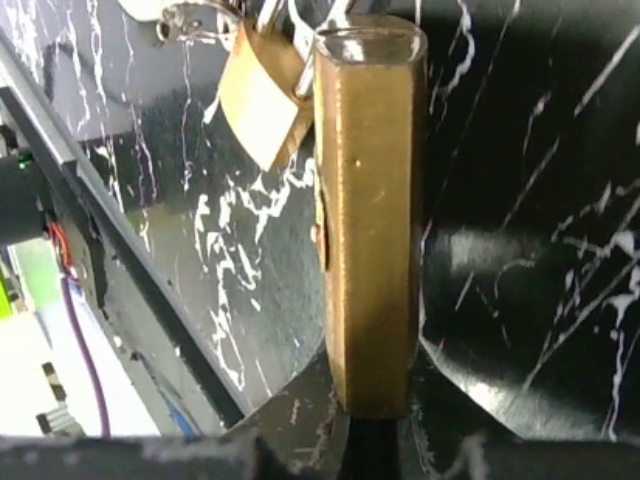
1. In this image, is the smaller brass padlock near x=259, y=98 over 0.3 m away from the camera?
No
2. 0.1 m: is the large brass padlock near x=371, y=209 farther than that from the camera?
No
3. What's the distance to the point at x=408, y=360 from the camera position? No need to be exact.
0.08 m
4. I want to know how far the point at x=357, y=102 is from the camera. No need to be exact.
0.07 m
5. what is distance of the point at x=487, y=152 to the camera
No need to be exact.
0.11 m
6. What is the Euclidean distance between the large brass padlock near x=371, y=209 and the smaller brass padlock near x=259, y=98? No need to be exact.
0.09 m
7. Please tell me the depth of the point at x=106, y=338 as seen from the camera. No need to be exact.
0.48 m
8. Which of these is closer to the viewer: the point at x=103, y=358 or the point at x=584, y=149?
The point at x=584, y=149
